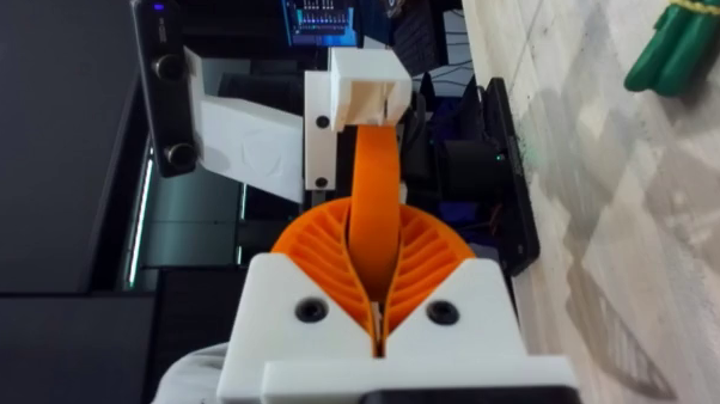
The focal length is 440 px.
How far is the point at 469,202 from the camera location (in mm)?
465

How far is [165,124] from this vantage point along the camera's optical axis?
238 millimetres

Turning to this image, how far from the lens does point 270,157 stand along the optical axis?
27.0 cm

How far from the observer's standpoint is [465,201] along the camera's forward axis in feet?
1.502

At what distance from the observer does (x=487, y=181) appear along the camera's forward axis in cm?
44.0

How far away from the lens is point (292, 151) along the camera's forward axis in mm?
267

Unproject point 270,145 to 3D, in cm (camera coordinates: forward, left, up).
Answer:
(26.8, 5.4, 3.5)

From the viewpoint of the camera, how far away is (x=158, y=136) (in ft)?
0.778

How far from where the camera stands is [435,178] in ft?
1.455

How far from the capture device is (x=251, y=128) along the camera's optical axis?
266 millimetres

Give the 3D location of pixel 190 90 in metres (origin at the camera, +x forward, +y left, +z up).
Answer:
(0.241, 0.093, 0.062)
